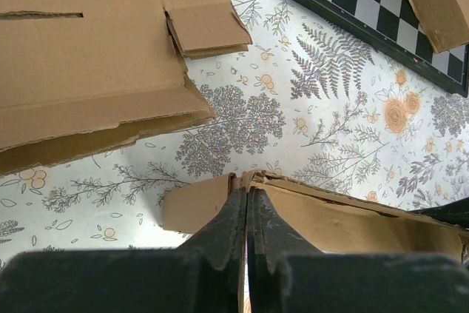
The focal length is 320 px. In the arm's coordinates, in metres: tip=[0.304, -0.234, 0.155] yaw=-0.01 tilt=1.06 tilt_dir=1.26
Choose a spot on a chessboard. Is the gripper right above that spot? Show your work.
Chessboard: at (359, 1)
Spot straight below the gripper: (200, 194)
Error right in the picture ~ 0.201 m
Error up in the picture ~ 0.223 m
Picture right, in the arm's axes = (cos(yaw), sin(yaw)) = (cos(-0.01), sin(-0.01)) = (1.000, -0.010)
Picture up, in the arm's axes = (-sin(yaw), cos(yaw)) = (0.010, 1.000)
Move = error right * picture right + error up * picture up = 0.201 * (1.000, -0.010) + 0.223 * (0.010, 1.000) = (0.203, 0.221) m
Goal = tip + move = (0.304, -0.234) + (0.203, 0.221) = (0.507, -0.013) m
Length of the move = sqrt(0.203**2 + 0.221**2) = 0.300 m
Lined up (within 0.02 m)? 0.300 >= 0.02, so no
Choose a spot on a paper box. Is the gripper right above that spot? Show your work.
Paper box: at (453, 0)
Spot straight below the gripper: (200, 194)
Error right in the picture ~ 0.305 m
Error up in the picture ~ 0.229 m
Picture right, in the arm's axes = (cos(yaw), sin(yaw)) = (cos(-0.01), sin(-0.01)) = (1.000, -0.010)
Picture up, in the arm's axes = (-sin(yaw), cos(yaw)) = (0.010, 1.000)
Move = error right * picture right + error up * picture up = 0.305 * (1.000, -0.010) + 0.229 * (0.010, 1.000) = (0.307, 0.226) m
Goal = tip + move = (0.304, -0.234) + (0.307, 0.226) = (0.611, -0.008) m
Length of the move = sqrt(0.307**2 + 0.226**2) = 0.381 m
Lined up (within 0.02 m)? 0.381 >= 0.02, so no
